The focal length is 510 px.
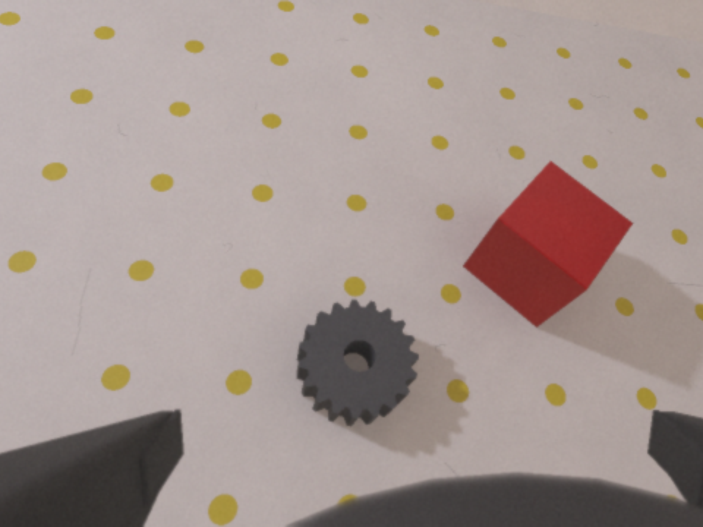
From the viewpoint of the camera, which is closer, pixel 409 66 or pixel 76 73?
pixel 76 73

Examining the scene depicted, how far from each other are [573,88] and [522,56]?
0.03 meters

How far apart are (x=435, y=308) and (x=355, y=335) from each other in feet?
0.13

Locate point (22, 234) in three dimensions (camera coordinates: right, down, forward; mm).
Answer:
(-111, -10, 180)

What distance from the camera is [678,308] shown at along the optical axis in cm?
20.4

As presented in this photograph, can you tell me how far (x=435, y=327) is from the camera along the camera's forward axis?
185 millimetres

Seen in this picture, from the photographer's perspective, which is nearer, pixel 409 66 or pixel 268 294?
pixel 268 294

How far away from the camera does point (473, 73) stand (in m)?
0.25

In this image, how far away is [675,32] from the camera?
1350 mm

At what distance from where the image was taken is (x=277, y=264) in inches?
7.40

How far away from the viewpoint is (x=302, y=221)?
0.20m

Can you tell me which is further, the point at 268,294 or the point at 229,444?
the point at 268,294

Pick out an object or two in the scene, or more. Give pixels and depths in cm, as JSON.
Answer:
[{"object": "block", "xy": [548, 245], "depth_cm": 16.3}, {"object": "gear", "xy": [363, 341], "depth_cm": 16.4}]

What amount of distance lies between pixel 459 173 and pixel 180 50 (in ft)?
0.44

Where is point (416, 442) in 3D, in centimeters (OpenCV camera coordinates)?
(2.2, 5.9, 16.5)

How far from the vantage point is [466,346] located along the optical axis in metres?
0.18

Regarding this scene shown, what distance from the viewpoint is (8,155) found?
0.634ft

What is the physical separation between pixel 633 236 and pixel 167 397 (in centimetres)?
19.8
